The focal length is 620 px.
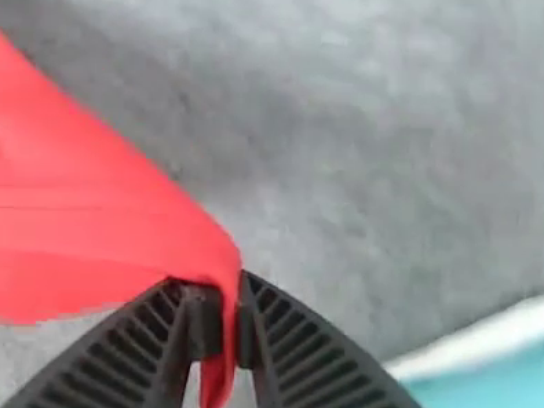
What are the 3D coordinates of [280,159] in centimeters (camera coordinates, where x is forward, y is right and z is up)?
(28.7, 0.4, 2.1)

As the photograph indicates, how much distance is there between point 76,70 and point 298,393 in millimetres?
208

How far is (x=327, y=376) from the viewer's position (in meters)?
0.100

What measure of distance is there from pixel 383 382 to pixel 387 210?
0.207 metres

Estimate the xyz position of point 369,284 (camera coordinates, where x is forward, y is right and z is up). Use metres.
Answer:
(0.300, 0.047, -0.039)

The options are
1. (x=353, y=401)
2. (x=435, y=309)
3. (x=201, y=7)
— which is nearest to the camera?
(x=353, y=401)

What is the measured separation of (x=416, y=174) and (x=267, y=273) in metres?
0.087

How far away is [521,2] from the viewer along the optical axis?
0.310 m

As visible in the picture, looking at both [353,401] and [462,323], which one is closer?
[353,401]

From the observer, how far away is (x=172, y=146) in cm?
27.6

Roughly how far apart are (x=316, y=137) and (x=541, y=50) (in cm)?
12.8

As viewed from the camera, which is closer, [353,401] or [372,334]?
[353,401]

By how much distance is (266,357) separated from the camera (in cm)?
10.6

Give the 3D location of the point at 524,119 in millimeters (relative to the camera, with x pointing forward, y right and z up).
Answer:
(314, 128, 43)

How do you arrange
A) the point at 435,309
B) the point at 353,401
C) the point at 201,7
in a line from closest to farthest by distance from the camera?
the point at 353,401 → the point at 201,7 → the point at 435,309

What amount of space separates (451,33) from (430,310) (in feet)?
0.448

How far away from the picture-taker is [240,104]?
0.281 meters

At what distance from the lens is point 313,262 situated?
0.293 m

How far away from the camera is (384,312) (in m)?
0.303

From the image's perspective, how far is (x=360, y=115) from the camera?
29.4 cm

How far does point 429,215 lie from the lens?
0.305 meters

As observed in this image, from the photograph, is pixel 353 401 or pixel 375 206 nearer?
pixel 353 401

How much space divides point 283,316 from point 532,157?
23.9 cm
